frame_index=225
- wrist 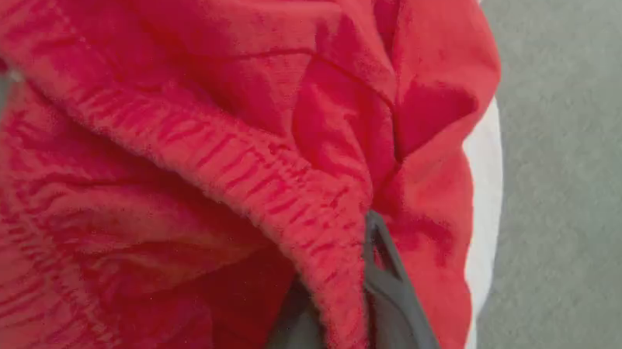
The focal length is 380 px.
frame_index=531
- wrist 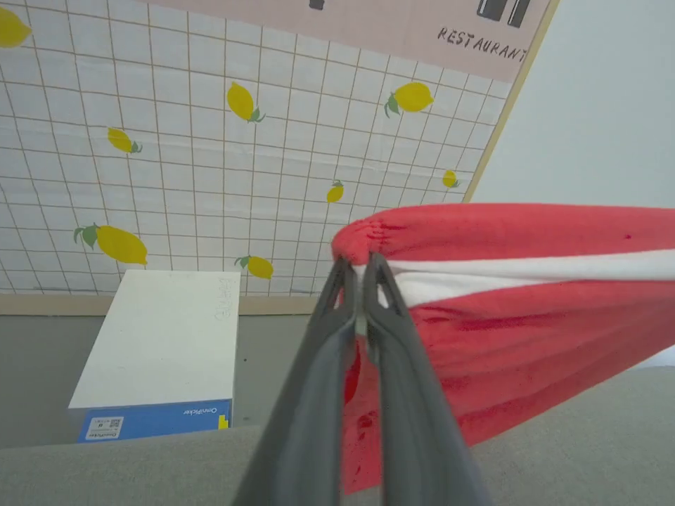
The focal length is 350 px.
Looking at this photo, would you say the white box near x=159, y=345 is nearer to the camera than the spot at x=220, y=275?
Yes
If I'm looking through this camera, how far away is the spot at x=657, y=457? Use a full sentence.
The spot at x=657, y=457 sits 340mm from the camera.
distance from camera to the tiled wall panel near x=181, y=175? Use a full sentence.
The distance from the camera to the tiled wall panel near x=181, y=175 is 587mm.
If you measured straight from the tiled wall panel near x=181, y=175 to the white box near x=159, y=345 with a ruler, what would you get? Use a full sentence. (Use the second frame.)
The segment joining the tiled wall panel near x=181, y=175 and the white box near x=159, y=345 has a length of 288mm.
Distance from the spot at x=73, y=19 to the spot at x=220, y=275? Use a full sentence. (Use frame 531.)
Between the spot at x=220, y=275 and the spot at x=73, y=19, the distance is 474mm.
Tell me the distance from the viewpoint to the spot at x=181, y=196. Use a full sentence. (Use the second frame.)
From the lens, the spot at x=181, y=196 is about 612mm away.
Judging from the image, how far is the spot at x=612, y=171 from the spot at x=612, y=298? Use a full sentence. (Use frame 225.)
The Euclidean distance from the spot at x=612, y=171 to the spot at x=612, y=298 measures 66mm.
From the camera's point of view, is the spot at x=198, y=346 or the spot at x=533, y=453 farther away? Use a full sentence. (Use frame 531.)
Of the spot at x=533, y=453 and the spot at x=198, y=346, the one with the larger depth is the spot at x=198, y=346.
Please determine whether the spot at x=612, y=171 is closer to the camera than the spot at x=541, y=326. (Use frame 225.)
No
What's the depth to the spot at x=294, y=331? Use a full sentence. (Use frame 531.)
As far as I can tell, the spot at x=294, y=331 is 833mm from the camera.
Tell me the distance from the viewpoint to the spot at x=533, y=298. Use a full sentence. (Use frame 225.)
Measured from the camera, the spot at x=533, y=298 is 152mm away.
